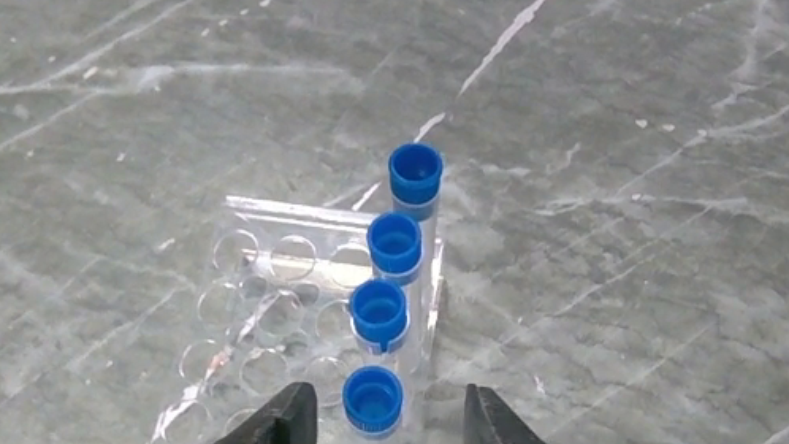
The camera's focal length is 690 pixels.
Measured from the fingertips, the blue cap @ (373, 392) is 0.2 in away.
